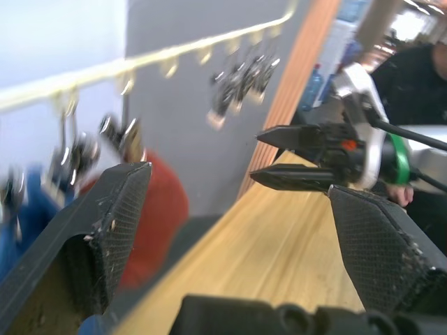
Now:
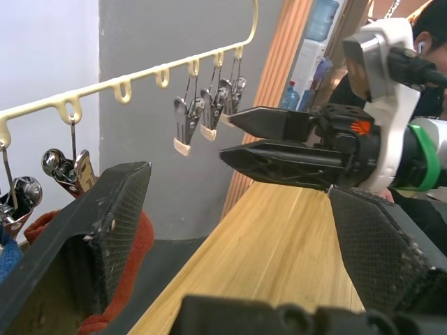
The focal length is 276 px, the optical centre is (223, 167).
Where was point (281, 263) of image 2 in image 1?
[295, 242]
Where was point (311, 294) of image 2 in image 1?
[323, 273]
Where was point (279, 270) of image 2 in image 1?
[293, 249]
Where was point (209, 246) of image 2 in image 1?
[228, 221]
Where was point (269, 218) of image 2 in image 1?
[287, 199]
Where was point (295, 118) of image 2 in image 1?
moved
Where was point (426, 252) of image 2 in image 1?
on the gripper
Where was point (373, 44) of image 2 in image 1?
moved
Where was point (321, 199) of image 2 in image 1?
hidden
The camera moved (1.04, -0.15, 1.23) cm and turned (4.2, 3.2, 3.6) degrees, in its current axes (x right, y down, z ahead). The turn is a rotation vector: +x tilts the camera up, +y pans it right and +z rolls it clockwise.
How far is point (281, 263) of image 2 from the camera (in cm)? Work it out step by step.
Same point in image 1: (295, 242)
Lens distortion: small
Corrected for the turn = (295, 242) rotated by (-4.2, -3.2, -3.6) degrees = (285, 259)
Shift in x = 285 - 281 = 4 px, too small to triangulate
Depth ~ 40.4 cm
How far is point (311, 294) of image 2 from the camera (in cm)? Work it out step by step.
Same point in image 1: (323, 273)
Lens distortion: small
Corrected for the turn = (323, 273) rotated by (-4.2, -3.2, -3.6) degrees = (316, 288)
Shift in y = 288 - 294 = -6 px, too small to triangulate
Depth ~ 36.2 cm
